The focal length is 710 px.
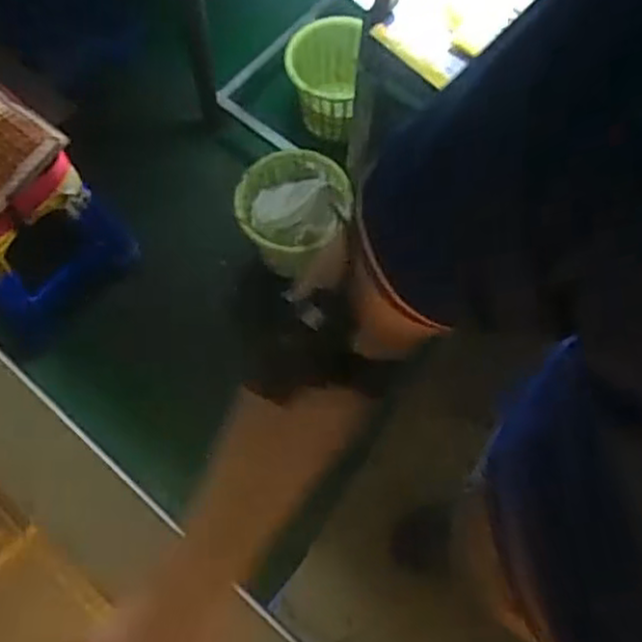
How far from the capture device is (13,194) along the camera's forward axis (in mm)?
1286

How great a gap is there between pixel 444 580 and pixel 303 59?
4.224 feet

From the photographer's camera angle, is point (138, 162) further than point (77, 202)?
Yes

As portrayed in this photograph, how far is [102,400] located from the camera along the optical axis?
1728 mm

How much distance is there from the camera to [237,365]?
1889 mm

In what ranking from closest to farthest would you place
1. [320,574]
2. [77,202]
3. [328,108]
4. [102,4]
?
1. [320,574]
2. [77,202]
3. [102,4]
4. [328,108]

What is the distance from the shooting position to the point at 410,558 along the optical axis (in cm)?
131.6

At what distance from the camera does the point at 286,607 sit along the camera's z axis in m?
1.277

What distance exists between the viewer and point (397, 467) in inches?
51.46

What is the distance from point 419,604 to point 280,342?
0.800 metres

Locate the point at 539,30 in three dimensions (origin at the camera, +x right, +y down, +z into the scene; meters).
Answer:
(0.096, -0.129, 0.315)

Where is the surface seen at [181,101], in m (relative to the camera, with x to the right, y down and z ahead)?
(-0.370, -0.584, 1.840)

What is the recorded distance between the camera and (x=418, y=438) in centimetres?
130.7

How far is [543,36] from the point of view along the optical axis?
31.9 cm

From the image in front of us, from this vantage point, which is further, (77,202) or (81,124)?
(81,124)

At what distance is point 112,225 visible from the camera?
156.5cm

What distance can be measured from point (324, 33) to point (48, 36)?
2.375ft

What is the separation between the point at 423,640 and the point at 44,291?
3.401 ft

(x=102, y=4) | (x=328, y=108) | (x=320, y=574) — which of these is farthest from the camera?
(x=328, y=108)

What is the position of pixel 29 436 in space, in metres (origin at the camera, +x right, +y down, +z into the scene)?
(-0.266, 0.105, 0.634)

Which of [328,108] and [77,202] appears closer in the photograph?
[77,202]

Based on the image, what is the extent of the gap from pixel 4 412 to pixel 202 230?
111.8 centimetres

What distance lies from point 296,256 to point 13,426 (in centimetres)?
101.6
